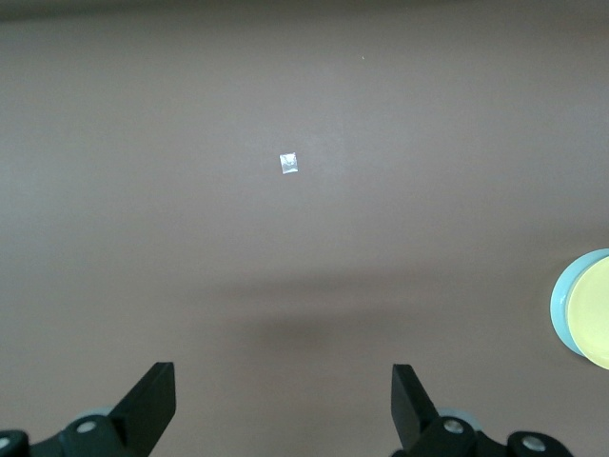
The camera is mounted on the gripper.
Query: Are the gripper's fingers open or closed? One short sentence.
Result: The gripper's fingers are open.
Query: How far back from the lens is the yellow plate at 592,313?
Result: 21.8 inches
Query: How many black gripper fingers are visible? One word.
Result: Two
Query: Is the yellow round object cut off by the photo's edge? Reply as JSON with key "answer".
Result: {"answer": "yes"}
